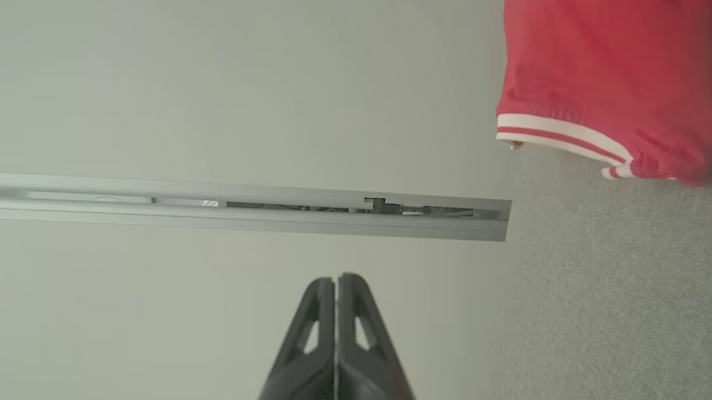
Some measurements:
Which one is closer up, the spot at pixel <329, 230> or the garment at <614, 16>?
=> The garment at <614, 16>, by the look of it.
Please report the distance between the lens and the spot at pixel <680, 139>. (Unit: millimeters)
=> Roughly 201 mm.
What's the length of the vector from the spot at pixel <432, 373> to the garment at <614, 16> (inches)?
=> ~29.8 in
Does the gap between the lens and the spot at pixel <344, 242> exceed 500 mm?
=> Yes.
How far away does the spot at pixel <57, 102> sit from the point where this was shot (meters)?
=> Around 0.724 m.
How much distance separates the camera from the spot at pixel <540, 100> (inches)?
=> Its depth is about 10.6 in.
